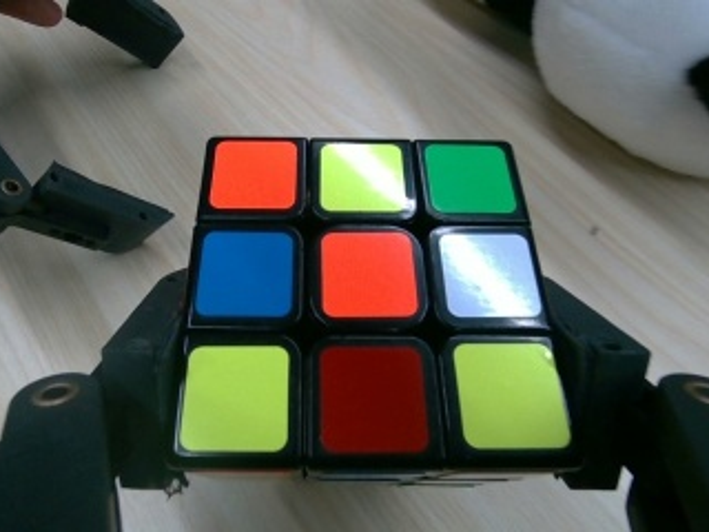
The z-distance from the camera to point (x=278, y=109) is 20 cm.
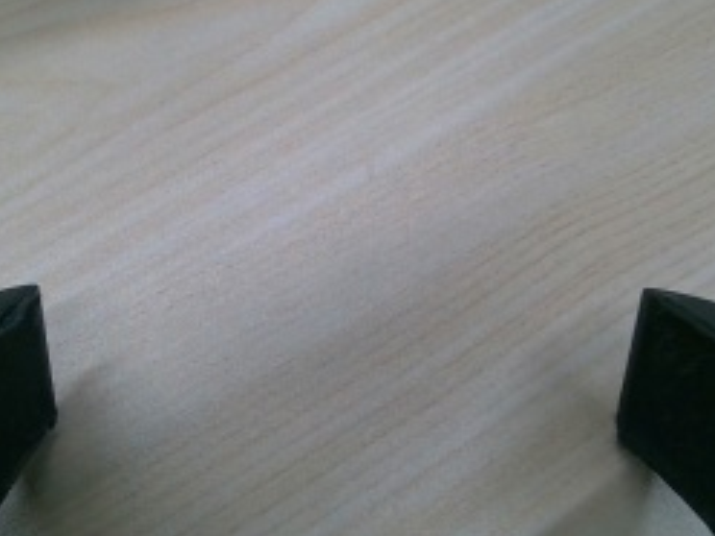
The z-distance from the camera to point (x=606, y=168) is 13 cm.
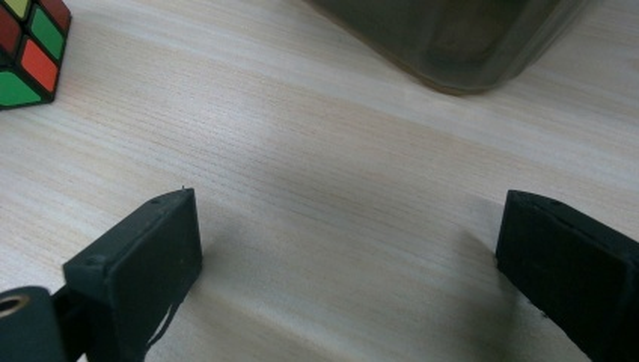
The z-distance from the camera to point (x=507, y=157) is 12 cm.
